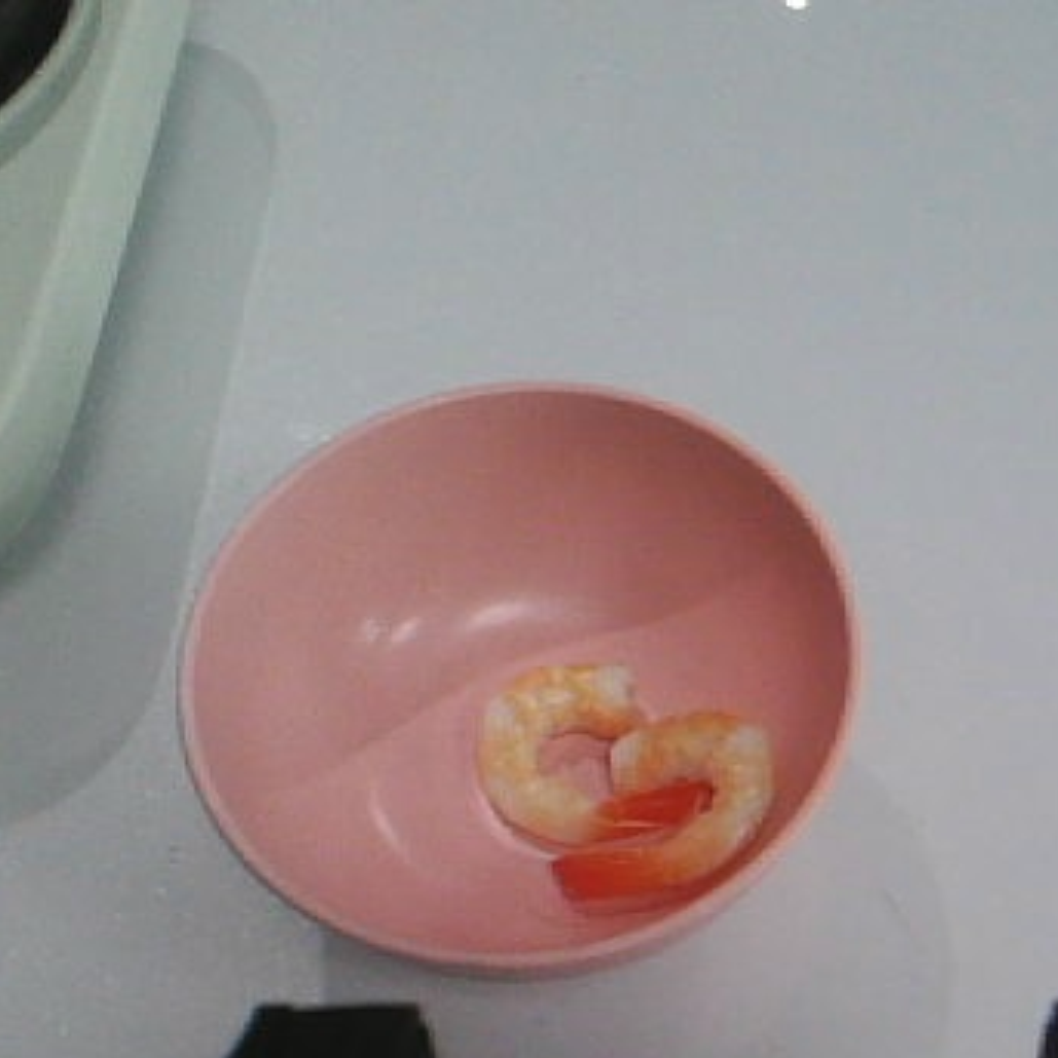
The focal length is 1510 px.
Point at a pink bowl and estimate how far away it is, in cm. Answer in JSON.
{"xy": [476, 538], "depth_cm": 35.0}
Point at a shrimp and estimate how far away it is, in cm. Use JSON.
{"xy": [717, 748], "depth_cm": 33.4}
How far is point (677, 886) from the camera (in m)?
0.32
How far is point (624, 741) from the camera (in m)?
0.34
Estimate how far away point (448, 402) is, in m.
0.33
